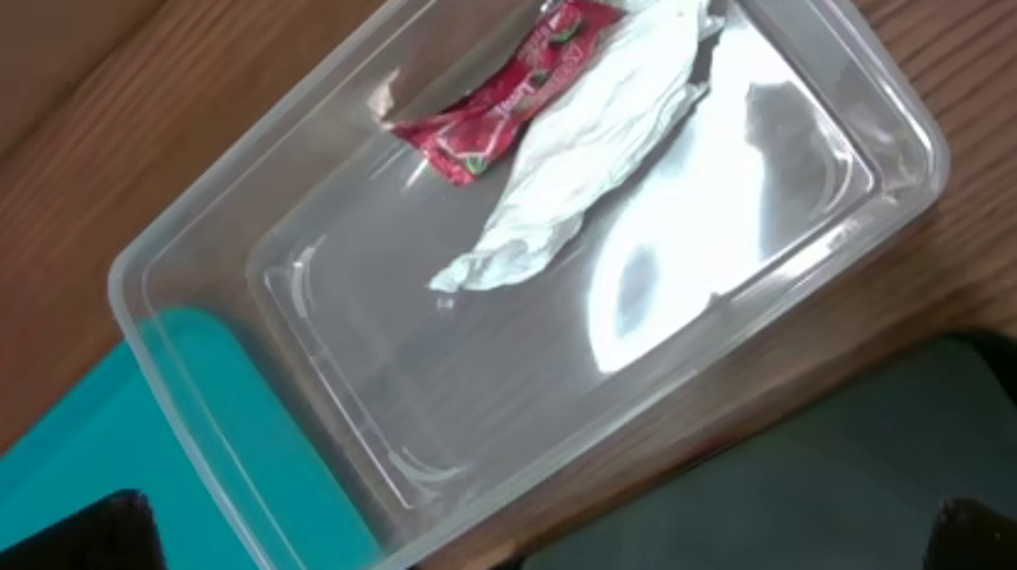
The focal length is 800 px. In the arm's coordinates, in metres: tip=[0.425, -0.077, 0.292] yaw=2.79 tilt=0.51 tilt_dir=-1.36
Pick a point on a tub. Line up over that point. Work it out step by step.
Tub: at (251, 320)
Spot straight below the gripper: (717, 316)
Offset right in the picture ≈ -0.257 m
Offset up in the picture ≈ -0.011 m
Picture right, in the arm's axes = (cos(yaw), sin(yaw)) = (cos(2.79), sin(2.79)) = (-0.939, 0.344)
Picture up, in the arm's axes = (-sin(yaw), cos(yaw)) = (-0.344, -0.939)
Move = offset right * picture right + offset up * picture up = -0.257 * (-0.939, 0.344) + (-0.011) * (-0.344, -0.939) = (0.245, -0.078) m
Target = tip + move = (0.425, -0.077) + (0.245, -0.078) = (0.670, -0.155) m
Length of the move = sqrt(0.245^2 + (-0.078)^2) = 0.257 m
Already lined up (within 0.02 m)? 0.257 >= 0.02, so no
